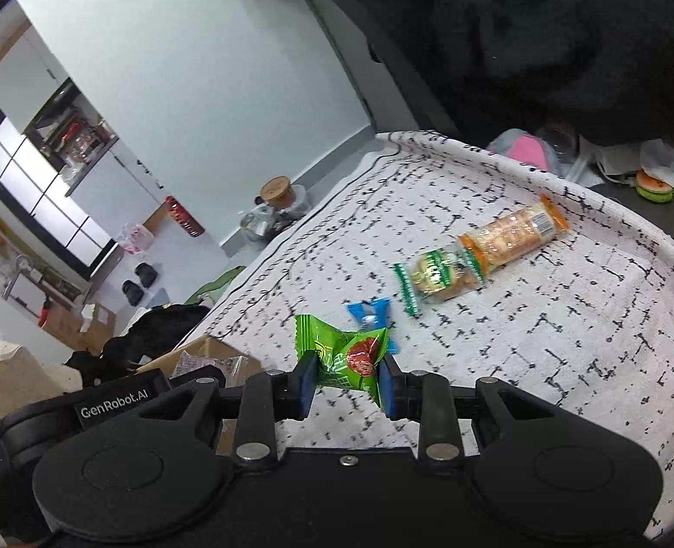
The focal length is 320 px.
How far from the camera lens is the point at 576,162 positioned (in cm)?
30.8

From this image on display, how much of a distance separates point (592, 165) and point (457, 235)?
22.6 centimetres

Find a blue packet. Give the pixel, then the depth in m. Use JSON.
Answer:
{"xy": [372, 318], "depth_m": 0.304}

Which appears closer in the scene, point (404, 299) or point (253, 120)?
point (404, 299)

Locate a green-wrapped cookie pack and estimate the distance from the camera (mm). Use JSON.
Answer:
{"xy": [439, 272], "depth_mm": 296}

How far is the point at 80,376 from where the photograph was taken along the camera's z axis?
841 millimetres

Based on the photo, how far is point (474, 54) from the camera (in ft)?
0.915

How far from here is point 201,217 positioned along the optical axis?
4.274 ft

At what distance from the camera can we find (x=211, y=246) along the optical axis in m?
1.552

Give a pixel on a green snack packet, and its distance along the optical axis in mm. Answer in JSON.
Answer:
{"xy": [340, 355], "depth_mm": 131}

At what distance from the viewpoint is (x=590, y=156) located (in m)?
0.303

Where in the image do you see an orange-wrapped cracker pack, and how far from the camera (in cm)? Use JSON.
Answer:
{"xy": [513, 231], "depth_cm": 27.0}

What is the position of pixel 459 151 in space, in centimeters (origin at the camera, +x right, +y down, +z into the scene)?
(14.4, -14.6, 34.5)

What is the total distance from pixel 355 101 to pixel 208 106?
0.658m

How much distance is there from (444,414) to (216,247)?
158.1 cm

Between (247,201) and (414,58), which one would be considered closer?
(414,58)

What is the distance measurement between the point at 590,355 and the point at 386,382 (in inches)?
8.30

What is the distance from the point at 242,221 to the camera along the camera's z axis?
1245 mm

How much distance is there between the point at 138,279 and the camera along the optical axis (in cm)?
182.4

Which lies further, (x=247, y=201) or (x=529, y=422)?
(x=247, y=201)

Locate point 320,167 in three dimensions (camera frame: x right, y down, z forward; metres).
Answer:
(-0.076, -0.489, 1.429)
